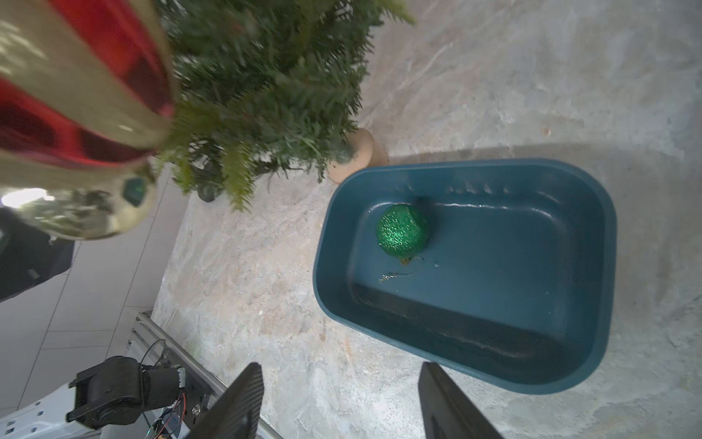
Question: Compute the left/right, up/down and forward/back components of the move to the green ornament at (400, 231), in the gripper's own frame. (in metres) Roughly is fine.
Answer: right 0.06m, down 0.03m, forward 0.18m

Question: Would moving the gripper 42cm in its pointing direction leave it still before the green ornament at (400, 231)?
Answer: nope

